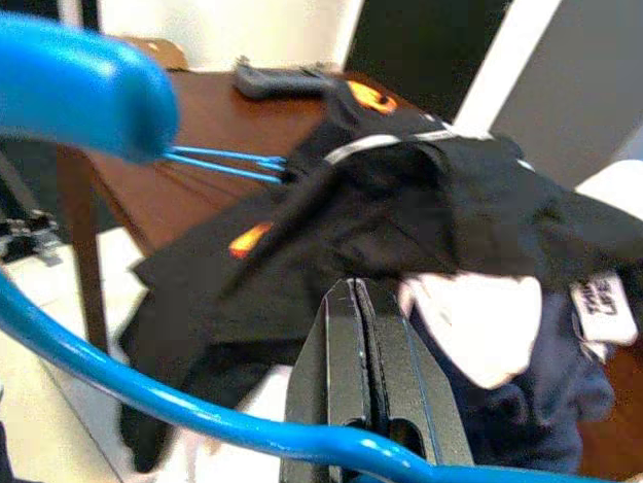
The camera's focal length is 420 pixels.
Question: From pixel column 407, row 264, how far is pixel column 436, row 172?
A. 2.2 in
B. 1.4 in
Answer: A

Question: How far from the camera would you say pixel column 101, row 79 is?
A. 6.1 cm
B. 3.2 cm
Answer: A

